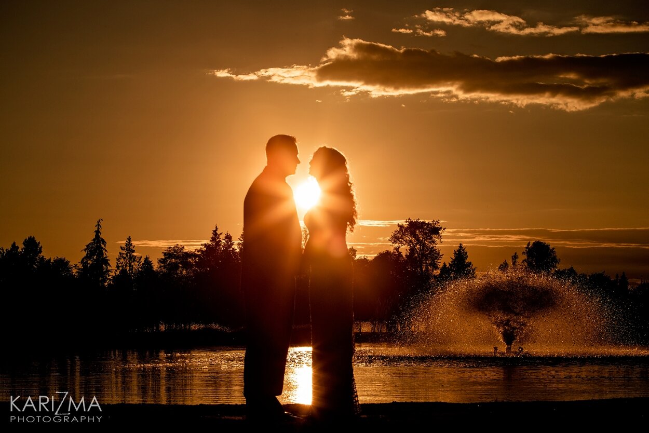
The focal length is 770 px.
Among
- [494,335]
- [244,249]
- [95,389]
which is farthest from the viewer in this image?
[494,335]

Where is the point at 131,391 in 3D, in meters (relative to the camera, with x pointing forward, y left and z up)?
(21.17, 5.34, -4.84)

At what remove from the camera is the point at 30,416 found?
11797mm

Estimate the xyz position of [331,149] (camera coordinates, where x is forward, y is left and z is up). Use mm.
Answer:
(11039, -101, 960)

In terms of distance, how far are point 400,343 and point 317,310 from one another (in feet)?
122

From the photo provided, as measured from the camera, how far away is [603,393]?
1928 centimetres

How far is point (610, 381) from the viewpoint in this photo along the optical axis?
22.6 meters

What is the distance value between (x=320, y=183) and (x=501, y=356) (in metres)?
24.6

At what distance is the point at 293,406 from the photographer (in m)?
13.6

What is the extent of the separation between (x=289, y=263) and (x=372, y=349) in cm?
3207

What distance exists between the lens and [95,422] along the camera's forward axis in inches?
439

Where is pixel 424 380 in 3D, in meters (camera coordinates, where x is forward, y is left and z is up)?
(23.33, -3.06, -5.00)

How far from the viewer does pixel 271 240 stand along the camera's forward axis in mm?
10727

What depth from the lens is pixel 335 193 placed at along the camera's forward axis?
11.1m

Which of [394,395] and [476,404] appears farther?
[394,395]

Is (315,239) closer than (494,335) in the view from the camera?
Yes

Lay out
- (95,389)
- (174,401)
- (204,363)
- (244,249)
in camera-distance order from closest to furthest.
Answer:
(244,249), (174,401), (95,389), (204,363)

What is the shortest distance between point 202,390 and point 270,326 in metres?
10.9

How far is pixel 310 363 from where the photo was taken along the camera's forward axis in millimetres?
30812

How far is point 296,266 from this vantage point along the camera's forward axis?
428 inches

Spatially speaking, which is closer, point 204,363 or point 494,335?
point 204,363

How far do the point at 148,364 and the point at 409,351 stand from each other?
12.6 metres

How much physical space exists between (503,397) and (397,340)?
36.1 meters
